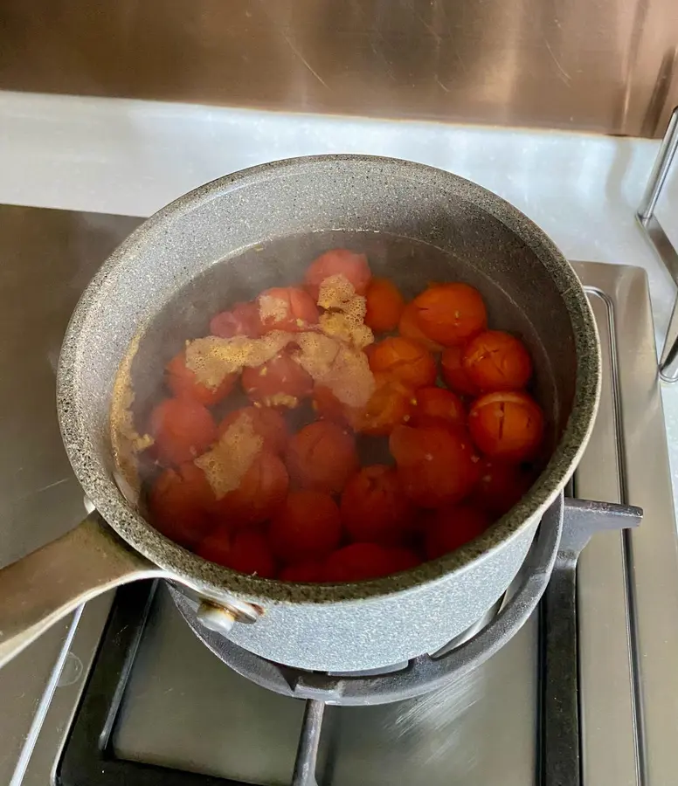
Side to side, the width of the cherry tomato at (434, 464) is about 3 centimetres.
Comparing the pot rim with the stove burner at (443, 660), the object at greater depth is the stove burner.
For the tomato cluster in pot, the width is 15 centimetres.
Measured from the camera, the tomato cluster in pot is 41 centimetres away.
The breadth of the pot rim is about 17 centimetres.
